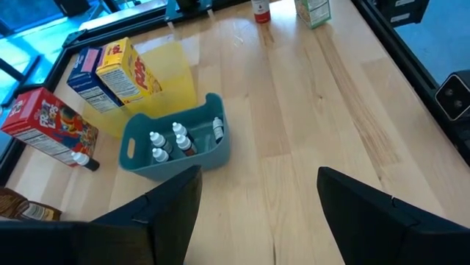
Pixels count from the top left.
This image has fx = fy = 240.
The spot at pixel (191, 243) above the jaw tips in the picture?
no

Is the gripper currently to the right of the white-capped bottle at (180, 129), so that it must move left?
yes

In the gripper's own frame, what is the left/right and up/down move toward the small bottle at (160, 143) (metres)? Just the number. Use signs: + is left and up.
0.126, -0.078

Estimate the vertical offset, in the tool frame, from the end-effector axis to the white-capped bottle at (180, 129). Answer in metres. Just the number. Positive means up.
-0.057

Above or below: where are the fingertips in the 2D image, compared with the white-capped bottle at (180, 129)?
below

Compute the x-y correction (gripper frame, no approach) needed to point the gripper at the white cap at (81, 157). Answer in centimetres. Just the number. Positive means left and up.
26.1, -10.8

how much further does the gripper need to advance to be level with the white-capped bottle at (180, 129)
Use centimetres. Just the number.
23.3

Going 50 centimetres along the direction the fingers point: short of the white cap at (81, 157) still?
no

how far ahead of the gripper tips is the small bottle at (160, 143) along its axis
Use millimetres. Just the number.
233

